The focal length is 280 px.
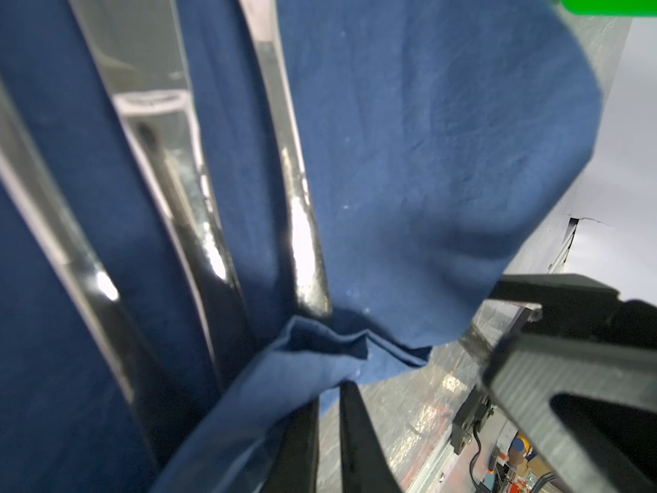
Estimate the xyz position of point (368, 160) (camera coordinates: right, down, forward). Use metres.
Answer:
(0.009, -0.019, 0.065)

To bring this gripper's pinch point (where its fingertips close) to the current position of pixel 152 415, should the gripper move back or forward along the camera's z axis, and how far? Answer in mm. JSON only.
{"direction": "back", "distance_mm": 34}

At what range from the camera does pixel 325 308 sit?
0.269ft

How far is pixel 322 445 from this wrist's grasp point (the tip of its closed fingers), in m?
0.039

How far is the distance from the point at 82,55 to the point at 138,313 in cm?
4.0

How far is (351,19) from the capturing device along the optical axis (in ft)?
0.174

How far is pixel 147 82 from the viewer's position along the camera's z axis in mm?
43

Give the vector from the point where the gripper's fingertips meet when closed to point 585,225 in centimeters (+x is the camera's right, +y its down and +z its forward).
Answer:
(44.9, -8.3, 39.3)

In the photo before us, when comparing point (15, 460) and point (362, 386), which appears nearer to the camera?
point (15, 460)

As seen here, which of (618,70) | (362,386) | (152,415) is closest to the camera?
(152,415)

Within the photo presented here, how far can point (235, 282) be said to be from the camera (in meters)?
0.065

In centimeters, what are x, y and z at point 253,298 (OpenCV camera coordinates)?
(-1.9, 1.2, 7.0)

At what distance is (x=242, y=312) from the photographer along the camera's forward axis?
6.9cm

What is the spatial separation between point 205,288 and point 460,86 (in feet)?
0.229

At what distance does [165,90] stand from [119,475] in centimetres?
7.5

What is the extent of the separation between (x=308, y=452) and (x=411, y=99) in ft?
0.260

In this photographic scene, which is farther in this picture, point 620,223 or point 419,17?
point 620,223

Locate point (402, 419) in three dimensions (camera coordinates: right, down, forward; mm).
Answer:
(47, 104, 180)

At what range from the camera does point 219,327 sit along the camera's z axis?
6.5 cm

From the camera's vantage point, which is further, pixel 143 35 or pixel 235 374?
pixel 235 374

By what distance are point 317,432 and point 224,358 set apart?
34 mm

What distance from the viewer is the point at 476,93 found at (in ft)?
0.204

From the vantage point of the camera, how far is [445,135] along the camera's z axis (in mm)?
65

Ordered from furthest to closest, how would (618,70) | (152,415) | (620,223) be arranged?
(620,223)
(618,70)
(152,415)

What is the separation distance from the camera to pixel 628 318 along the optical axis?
0.115 metres

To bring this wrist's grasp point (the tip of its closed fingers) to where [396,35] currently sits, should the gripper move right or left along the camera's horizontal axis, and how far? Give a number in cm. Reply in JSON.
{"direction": "right", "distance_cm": 1.7}

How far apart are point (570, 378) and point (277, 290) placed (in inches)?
2.91
